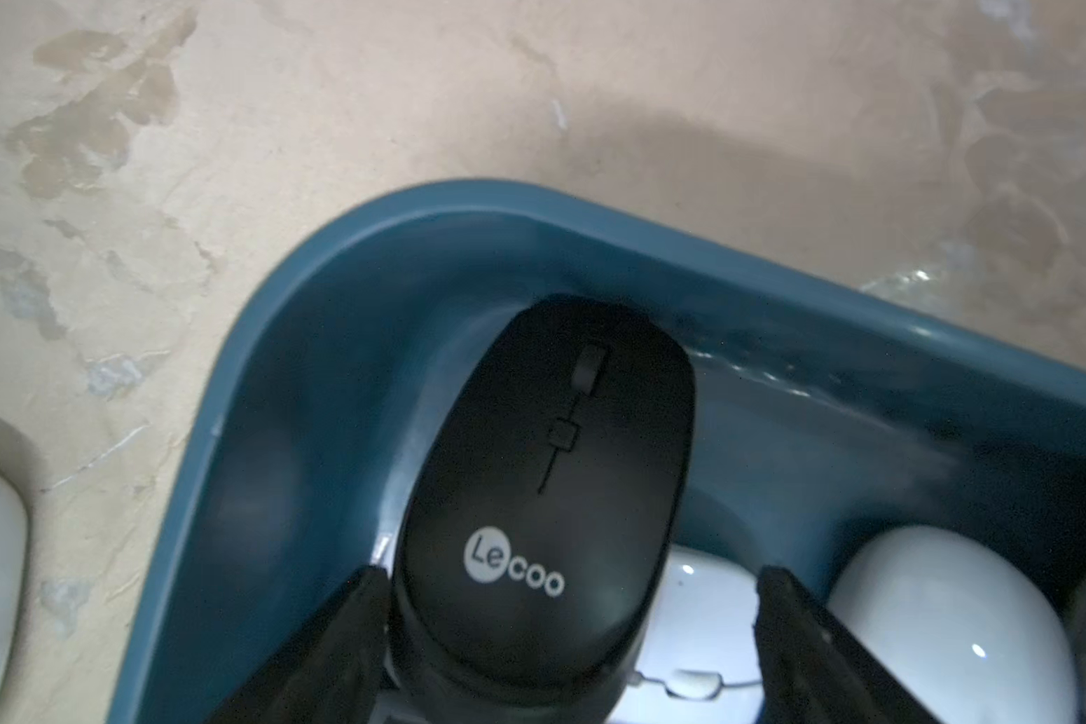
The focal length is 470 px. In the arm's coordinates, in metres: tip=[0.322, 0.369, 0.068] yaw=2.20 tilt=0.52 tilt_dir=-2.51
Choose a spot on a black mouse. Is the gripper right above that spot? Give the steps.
Black mouse: at (551, 481)
Going straight down, the gripper lands at: (577, 599)
Error right in the image ≈ -0.006 m
Error up in the image ≈ 0.021 m
Image right, in the arm's axes = (cos(yaw), sin(yaw)) = (cos(2.20), sin(2.20)) = (-0.589, 0.808)
Image up, in the arm's axes = (-sin(yaw), cos(yaw)) = (-0.808, -0.589)
Move = error right × image right + error up × image up = -0.006 × (-0.589, 0.808) + 0.021 × (-0.808, -0.589) = (-0.013, -0.017) m
Target = tip + move = (0.322, 0.369) + (-0.013, -0.017) = (0.309, 0.352) m
Distance to move = √((-0.013)² + (-0.017)²) = 0.021 m
Lined up (within 0.02 m)? 0.021 ≥ 0.02, so no
